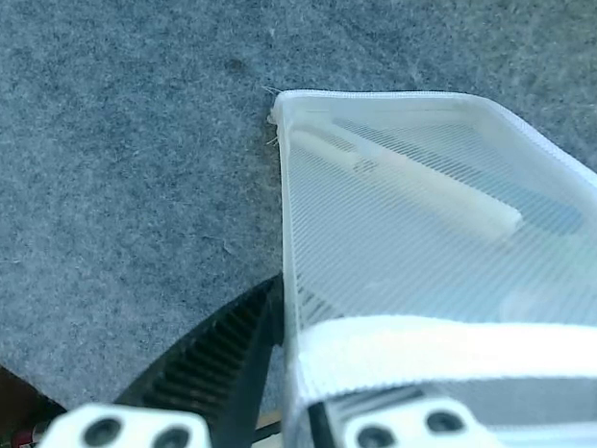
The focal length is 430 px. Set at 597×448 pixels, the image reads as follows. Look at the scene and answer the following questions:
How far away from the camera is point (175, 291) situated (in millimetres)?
262

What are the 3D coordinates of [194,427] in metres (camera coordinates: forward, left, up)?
(0.075, 0.018, -0.035)

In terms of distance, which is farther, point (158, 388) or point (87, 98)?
point (87, 98)

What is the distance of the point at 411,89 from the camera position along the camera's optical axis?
24.9 centimetres

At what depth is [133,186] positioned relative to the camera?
260mm

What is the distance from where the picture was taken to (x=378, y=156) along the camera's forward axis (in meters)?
0.236

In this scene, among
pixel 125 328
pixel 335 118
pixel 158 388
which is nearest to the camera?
pixel 158 388

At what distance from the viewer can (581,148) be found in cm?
24.8

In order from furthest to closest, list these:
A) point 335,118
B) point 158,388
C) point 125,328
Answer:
point 125,328 → point 335,118 → point 158,388

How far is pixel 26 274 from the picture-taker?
265 millimetres

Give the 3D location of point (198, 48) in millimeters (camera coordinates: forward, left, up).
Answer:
(254, 58, 102)

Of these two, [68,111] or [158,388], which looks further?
[68,111]

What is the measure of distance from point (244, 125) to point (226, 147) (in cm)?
1.7

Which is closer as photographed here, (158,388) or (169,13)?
(158,388)

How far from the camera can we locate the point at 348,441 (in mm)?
71

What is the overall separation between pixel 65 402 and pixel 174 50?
0.222m

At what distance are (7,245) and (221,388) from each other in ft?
0.776

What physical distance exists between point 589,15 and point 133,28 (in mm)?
260

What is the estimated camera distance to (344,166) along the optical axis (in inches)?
9.16

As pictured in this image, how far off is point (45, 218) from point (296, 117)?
0.162 m

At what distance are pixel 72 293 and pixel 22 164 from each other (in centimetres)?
8.3

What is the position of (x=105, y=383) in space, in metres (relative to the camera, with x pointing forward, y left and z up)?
(0.266, 0.118, -0.097)

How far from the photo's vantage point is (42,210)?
26.3 centimetres
